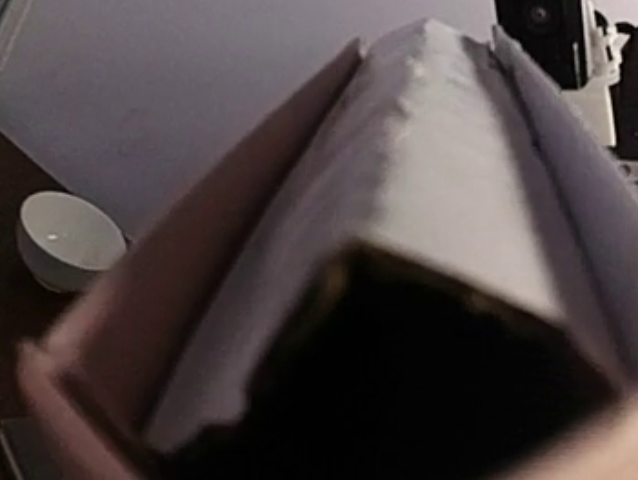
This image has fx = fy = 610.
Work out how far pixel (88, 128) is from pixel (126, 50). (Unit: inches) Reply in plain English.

The segment joining pixel (88, 128) and pixel (126, 50) has a length of 4.8 in.

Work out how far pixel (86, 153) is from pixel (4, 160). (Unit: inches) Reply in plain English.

The segment joining pixel (86, 153) and pixel (4, 160) has a length of 5.0 in.

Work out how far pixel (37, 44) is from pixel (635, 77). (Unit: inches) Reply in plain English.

The segment joining pixel (37, 44) and pixel (635, 77) has a length of 30.7 in.

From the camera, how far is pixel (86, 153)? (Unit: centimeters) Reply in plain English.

The camera is separated from pixel (86, 153) by 81.4 cm.

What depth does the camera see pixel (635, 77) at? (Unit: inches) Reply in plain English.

From the viewpoint of this photo, pixel (635, 77) is 11.0 in away.

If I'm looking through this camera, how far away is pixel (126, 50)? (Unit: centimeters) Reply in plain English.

Pixel (126, 50) sits 75.6 cm from the camera.

